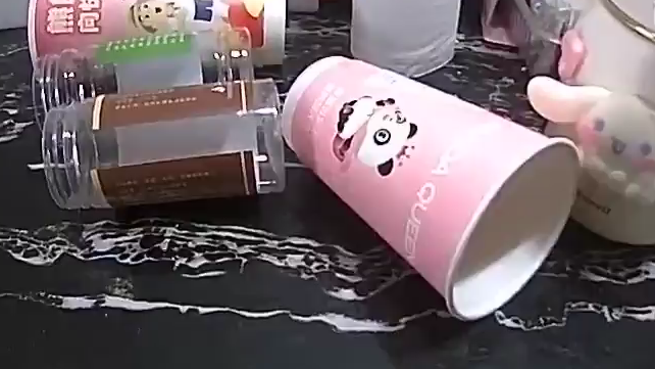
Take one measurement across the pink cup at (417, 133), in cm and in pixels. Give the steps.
Physical span ≈ 14.4 cm
Opposite edges: (343, 57), (543, 261)
Span in pixels = √((543 - 343)² + (261 - 57)²) = 286 px
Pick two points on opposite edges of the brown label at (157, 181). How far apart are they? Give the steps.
Physical span ≈ 7.9 cm
Opposite edges: (98, 188), (254, 172)
Span in pixels = √((254 - 98)² + (188 - 172)²) = 157 px
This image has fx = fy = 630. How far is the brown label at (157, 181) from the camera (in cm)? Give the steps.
Distance = focal length · physical span / span in pixels = 630 · 7.9 / 157 = 31.7 cm
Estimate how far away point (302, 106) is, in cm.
31.0
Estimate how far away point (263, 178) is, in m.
0.31
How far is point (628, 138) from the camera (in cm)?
23.4
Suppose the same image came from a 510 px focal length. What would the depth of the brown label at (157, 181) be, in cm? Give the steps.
Distance = focal length · physical span / span in pixels = 510 · 7.9 / 157 = 25.7 cm
